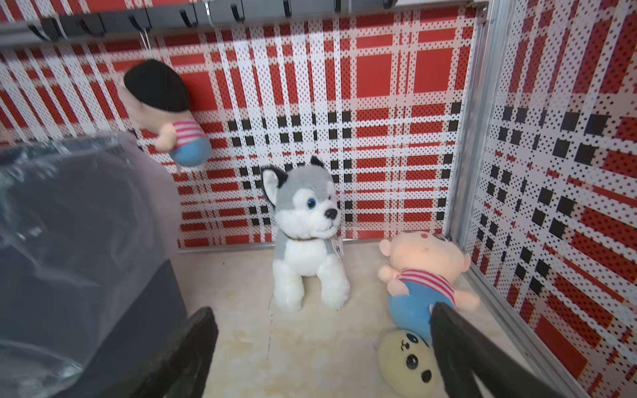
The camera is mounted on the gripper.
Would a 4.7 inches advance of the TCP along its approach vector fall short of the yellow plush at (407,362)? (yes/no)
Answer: no
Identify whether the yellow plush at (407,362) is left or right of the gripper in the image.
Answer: right
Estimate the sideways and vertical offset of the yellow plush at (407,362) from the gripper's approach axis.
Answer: 4.0 inches right, 7.7 inches down
